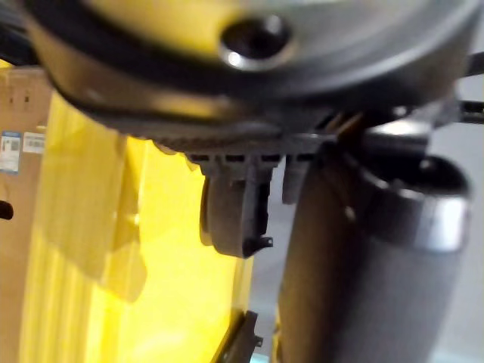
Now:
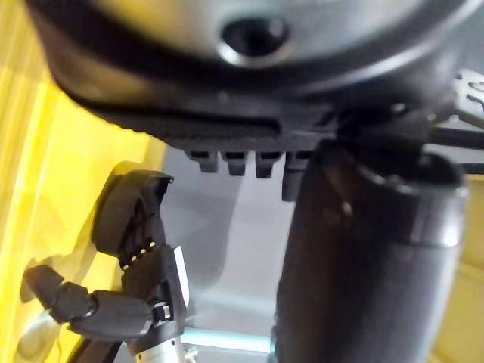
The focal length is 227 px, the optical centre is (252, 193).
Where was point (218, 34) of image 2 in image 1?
moved
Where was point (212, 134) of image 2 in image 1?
on the gripper
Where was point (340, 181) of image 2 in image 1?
on the gripper
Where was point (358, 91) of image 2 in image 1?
on the gripper
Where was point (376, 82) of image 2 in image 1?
on the gripper
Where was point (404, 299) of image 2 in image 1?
moved
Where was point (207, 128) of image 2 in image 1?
on the gripper
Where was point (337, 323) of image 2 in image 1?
on the gripper
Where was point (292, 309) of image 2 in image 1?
on the gripper
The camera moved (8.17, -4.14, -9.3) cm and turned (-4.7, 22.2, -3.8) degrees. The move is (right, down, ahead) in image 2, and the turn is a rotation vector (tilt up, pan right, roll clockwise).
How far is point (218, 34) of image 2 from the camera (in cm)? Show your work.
In image 1: it moved, so can't triangulate
Depth by eye ≈ 3.9 cm
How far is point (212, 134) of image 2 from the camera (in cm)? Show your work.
In image 1: it moves with the camera, so can't triangulate
Depth by eye ≈ 6.2 cm
